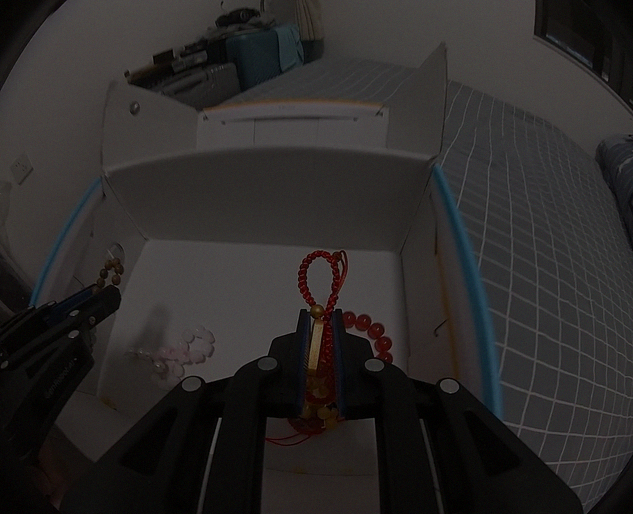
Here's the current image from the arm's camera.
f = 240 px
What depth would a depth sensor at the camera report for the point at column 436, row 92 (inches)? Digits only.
6.1
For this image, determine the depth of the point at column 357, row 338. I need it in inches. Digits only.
3.8
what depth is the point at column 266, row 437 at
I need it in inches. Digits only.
6.0
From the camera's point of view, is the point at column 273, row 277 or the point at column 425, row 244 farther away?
point at column 273, row 277
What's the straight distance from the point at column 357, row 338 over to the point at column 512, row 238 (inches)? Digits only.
13.0
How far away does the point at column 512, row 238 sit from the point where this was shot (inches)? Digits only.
11.1
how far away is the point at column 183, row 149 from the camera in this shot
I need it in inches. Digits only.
13.4
